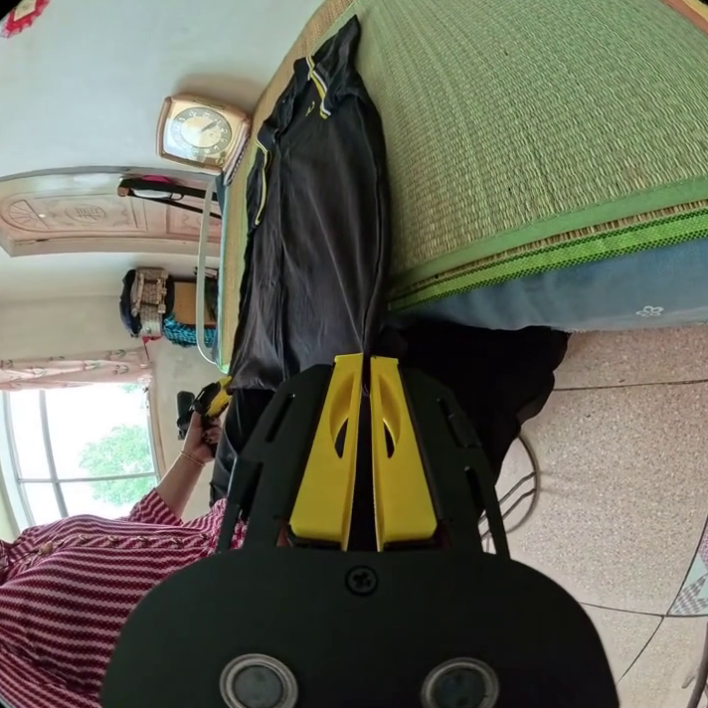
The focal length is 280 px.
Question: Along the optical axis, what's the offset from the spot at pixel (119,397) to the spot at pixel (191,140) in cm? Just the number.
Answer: -211.8

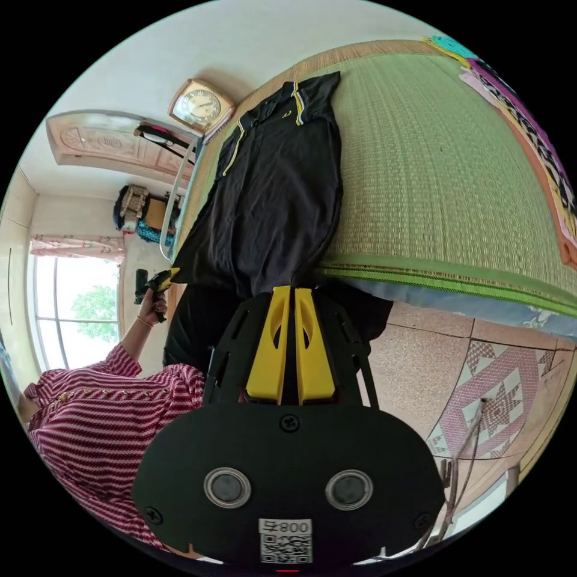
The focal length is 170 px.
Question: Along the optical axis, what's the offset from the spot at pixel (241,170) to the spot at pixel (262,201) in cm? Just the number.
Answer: -11.5

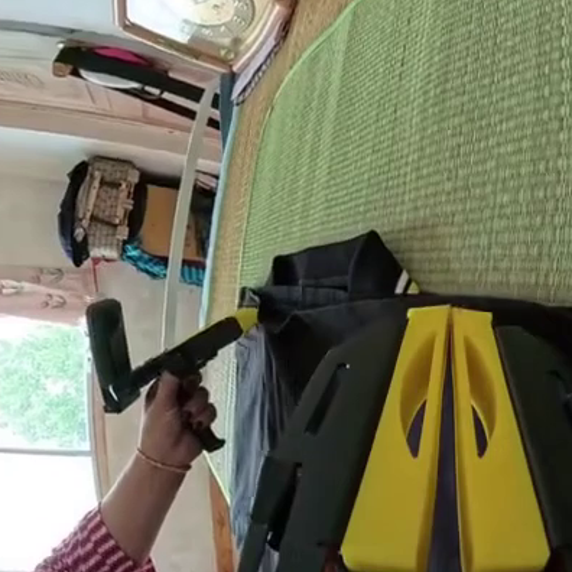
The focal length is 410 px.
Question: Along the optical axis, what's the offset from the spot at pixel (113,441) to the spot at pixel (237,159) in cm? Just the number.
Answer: -286.5

